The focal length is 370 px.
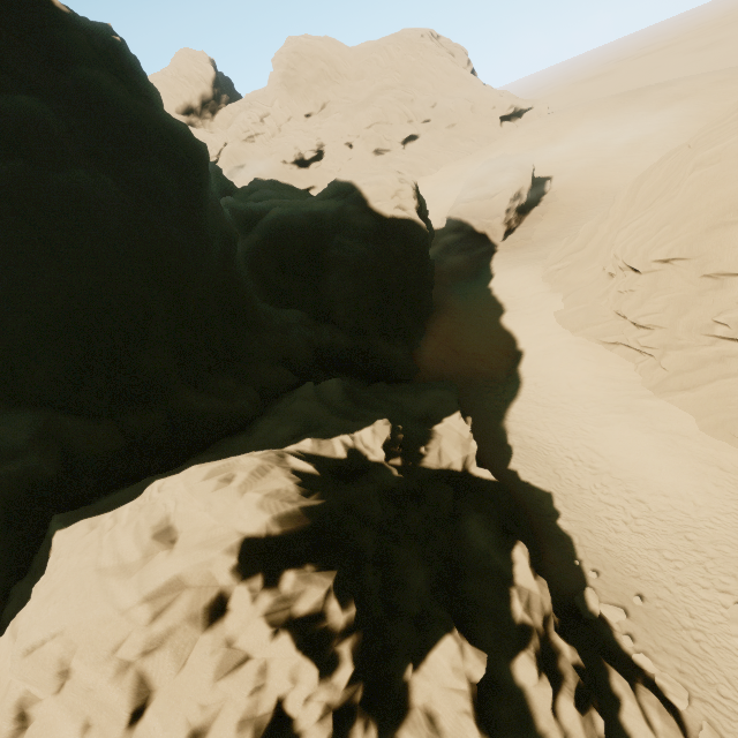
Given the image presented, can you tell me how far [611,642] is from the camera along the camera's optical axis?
11945mm

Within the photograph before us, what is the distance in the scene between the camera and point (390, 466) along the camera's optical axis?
13836 millimetres

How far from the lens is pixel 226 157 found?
2458 inches

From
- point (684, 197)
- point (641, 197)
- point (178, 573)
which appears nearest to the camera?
point (178, 573)

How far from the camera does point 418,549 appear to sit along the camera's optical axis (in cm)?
1081

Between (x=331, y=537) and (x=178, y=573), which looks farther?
(x=331, y=537)

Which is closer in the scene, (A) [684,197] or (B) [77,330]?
(B) [77,330]

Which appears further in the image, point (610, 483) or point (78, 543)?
point (610, 483)

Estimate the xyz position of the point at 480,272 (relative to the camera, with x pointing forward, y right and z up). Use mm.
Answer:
(34844, 10508, 9092)

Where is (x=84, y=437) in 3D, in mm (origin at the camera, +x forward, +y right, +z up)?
(13031, -10038, -2423)

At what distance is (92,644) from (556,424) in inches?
812

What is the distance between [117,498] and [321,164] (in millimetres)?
65049

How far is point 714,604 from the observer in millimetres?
12383

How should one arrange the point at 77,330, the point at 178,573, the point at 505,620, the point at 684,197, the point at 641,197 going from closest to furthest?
the point at 178,573
the point at 505,620
the point at 77,330
the point at 684,197
the point at 641,197

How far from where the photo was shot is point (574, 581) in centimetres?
1376

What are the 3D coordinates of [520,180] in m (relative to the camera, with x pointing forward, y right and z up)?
(36.59, 15.04, 18.70)

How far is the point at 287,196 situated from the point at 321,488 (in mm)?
33908

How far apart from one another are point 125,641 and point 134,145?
1919 cm

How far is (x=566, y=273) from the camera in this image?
2553 centimetres

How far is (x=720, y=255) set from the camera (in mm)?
14602

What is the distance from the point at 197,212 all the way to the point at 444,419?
52.0 feet

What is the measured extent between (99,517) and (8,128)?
50.4ft

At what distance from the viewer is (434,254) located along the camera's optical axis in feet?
135
